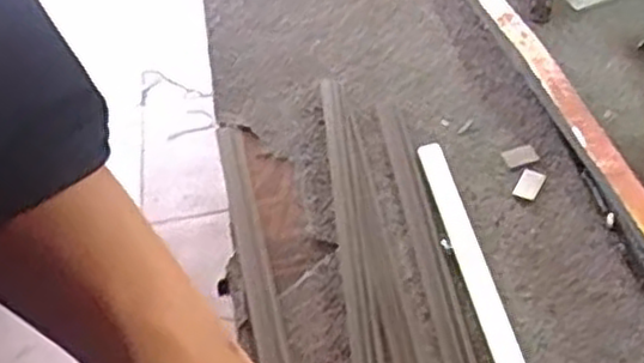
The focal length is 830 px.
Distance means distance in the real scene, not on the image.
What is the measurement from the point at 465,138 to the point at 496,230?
0.302 ft

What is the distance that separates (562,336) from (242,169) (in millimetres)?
266

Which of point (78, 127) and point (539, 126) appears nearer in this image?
point (78, 127)

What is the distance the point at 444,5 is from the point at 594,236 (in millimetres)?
289

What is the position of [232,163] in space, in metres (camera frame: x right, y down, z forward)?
(-0.065, -0.013, 0.641)

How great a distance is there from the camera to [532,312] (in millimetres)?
507

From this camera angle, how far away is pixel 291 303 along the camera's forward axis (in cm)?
54.8

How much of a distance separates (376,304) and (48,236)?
20.4 centimetres

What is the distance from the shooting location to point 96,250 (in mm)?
430

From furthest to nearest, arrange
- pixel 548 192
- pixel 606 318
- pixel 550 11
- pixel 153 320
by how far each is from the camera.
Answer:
1. pixel 550 11
2. pixel 548 192
3. pixel 606 318
4. pixel 153 320

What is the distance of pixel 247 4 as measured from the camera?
0.796m

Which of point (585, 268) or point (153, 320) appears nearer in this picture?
point (153, 320)

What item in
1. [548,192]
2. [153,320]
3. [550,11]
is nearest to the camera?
[153,320]

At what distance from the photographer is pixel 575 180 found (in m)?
0.576

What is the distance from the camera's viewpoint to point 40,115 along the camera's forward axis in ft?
1.402

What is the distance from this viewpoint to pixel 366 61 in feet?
2.289

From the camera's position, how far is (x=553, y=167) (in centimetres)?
58.6

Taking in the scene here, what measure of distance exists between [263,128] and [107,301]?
26.2cm

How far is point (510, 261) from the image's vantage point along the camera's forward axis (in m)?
0.537

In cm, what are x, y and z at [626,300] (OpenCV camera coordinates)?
(19.2, 7.6, 50.3)

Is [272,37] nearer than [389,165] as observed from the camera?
No

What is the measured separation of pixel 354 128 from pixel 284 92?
0.253 ft

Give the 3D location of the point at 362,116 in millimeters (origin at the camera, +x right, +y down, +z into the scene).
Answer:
(32, -50, 650)
